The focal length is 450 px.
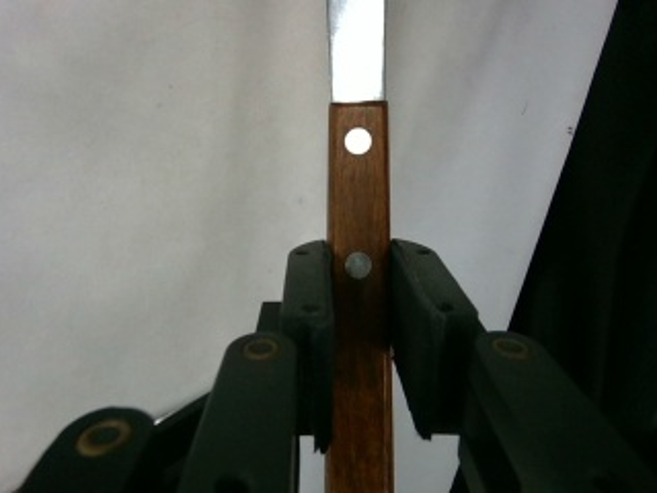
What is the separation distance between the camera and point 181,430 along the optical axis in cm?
6.2

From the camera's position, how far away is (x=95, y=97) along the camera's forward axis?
0.473 feet

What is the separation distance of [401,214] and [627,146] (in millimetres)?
108

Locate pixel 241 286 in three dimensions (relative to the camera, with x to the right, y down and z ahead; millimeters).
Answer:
(-30, 14, 151)

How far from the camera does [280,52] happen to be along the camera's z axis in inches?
6.06

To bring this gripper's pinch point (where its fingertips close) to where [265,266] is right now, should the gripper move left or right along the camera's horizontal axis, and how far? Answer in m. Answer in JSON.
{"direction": "left", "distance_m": 0.029}

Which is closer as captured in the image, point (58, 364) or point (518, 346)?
point (518, 346)

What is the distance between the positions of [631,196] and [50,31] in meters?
0.235

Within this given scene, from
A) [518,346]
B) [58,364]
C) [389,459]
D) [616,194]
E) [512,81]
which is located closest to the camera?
[518,346]

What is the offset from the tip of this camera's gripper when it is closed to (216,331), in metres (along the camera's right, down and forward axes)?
(-0.046, 0.021, 0.036)

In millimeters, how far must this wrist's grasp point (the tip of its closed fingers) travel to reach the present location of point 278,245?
47

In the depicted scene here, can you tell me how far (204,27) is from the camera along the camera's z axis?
0.492 feet

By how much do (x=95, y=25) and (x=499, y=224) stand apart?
15.6 centimetres

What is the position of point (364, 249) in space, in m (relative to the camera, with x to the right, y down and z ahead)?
(0.007, 0.001, 0.088)

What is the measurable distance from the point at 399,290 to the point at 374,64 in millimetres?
44

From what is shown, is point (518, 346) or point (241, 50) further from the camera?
point (241, 50)

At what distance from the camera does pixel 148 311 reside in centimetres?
14.6

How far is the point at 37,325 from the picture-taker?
14.0 centimetres

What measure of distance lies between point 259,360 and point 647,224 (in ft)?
0.705

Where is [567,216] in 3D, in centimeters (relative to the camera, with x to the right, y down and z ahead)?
(9.9, -1.2, 18.5)

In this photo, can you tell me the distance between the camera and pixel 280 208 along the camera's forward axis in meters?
0.153

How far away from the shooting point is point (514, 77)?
0.552ft

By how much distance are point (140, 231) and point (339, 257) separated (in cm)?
8.7

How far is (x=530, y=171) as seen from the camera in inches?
6.65

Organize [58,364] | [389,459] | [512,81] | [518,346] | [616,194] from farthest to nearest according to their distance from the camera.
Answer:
[616,194] > [512,81] > [58,364] > [389,459] > [518,346]

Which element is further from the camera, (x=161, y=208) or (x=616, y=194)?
(x=616, y=194)

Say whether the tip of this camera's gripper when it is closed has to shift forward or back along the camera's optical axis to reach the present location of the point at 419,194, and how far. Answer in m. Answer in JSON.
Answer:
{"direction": "forward", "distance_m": 0.048}
